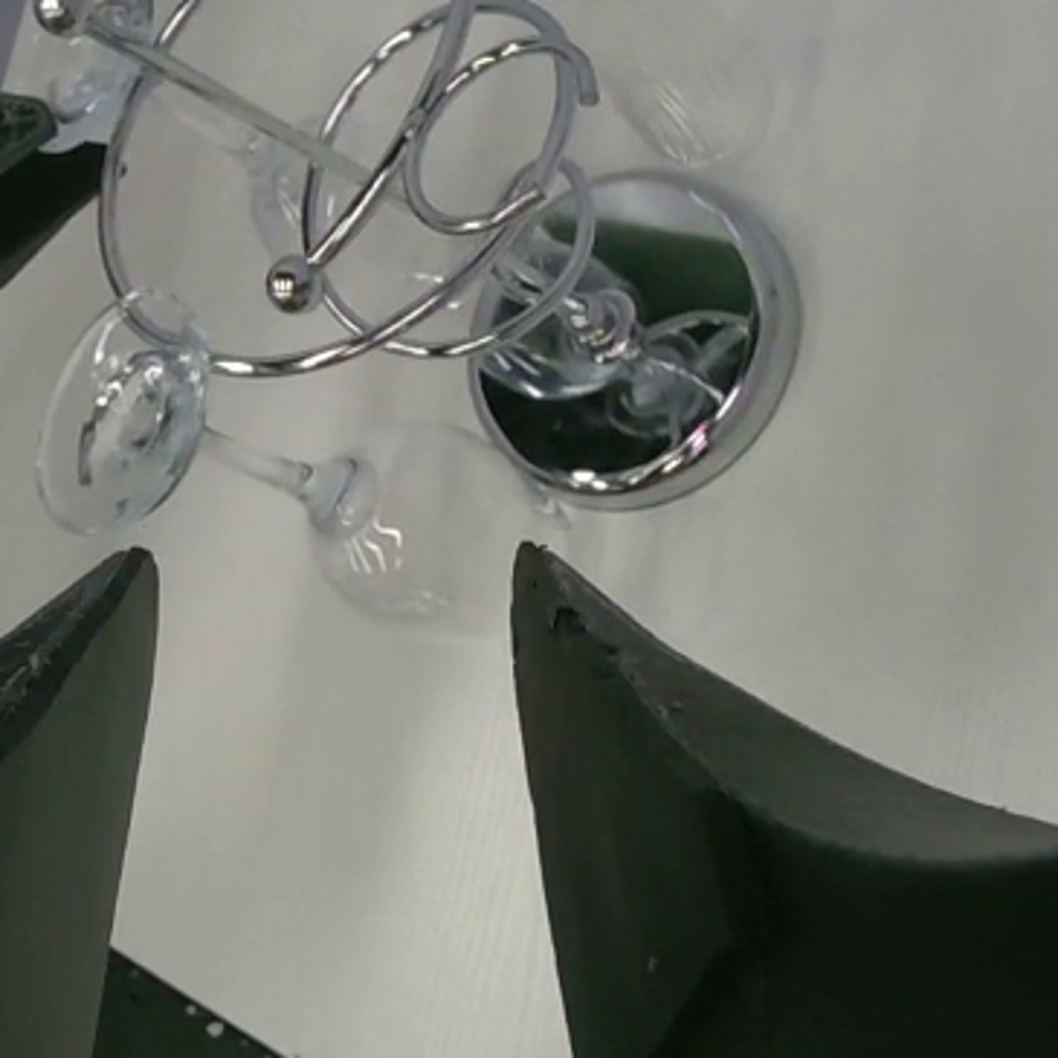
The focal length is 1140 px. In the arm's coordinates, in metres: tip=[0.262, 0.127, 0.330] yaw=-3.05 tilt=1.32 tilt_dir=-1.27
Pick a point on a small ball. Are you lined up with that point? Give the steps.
Small ball: pixel (294, 285)
Where the gripper would land if lowered vertically: (928, 746)
Offset right in the picture ~ -0.063 m
Offset up in the picture ~ 0.088 m
Picture right, in the arm's axes = (cos(yaw), sin(yaw)) = (cos(-3.05), sin(-3.05)) = (-0.996, -0.091)
Picture up, in the arm's axes = (-sin(yaw), cos(yaw)) = (0.091, -0.996)
Move = offset right * picture right + offset up * picture up = -0.063 * (-0.996, -0.091) + 0.088 * (0.091, -0.996) = (0.071, -0.082) m
New position = tip + move = (0.262, 0.127) + (0.071, -0.082) = (0.333, 0.045) m
Distance to move = sqrt(0.071**2 + (-0.082)**2) = 0.108 m
Lined up (within 0.02 m)? 0.108 >= 0.02, so no
